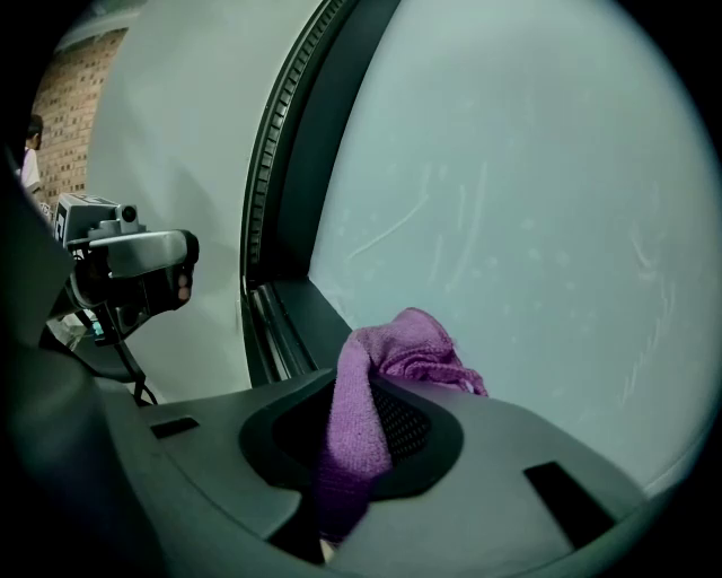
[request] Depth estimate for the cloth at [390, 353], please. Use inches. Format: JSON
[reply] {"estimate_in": 4.3}
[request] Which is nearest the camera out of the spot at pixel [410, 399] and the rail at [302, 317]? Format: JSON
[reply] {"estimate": "spot at pixel [410, 399]"}
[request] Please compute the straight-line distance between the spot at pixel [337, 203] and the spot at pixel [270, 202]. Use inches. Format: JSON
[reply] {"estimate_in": 3.0}
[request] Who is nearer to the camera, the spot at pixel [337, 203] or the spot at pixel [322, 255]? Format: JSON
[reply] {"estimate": "spot at pixel [337, 203]"}
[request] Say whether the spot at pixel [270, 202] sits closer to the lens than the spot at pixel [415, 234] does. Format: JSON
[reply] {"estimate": false}
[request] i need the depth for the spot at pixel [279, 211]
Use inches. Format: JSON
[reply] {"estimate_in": 7.0}
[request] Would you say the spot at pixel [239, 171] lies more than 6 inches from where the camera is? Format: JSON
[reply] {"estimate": true}
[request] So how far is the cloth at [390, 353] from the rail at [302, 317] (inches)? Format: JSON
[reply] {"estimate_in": 3.8}
